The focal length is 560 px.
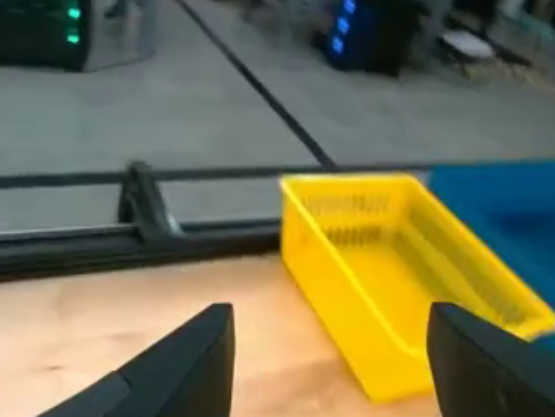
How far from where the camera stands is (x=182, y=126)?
7.702 ft

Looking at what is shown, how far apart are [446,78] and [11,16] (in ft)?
9.08

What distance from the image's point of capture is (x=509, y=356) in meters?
0.08

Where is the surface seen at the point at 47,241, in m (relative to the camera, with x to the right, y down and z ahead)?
(-0.133, 0.019, 0.321)

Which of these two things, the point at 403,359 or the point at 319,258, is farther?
the point at 319,258

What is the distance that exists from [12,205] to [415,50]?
118.66 inches

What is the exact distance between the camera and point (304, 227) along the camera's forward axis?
33.2cm

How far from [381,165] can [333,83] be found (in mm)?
940

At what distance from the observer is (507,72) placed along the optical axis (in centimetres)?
438.8

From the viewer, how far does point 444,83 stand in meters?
3.78

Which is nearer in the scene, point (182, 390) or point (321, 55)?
point (182, 390)

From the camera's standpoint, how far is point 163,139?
222.2 centimetres

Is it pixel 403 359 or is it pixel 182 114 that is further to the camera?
pixel 182 114

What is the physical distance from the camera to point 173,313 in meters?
0.32

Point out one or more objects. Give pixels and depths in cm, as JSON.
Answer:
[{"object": "yellow tray", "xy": [406, 271], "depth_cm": 39.9}]

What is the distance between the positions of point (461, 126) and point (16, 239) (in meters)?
3.15

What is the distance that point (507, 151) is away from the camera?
302.1 cm

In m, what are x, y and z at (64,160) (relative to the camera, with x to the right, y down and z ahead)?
(-0.732, -0.163, 1.921)
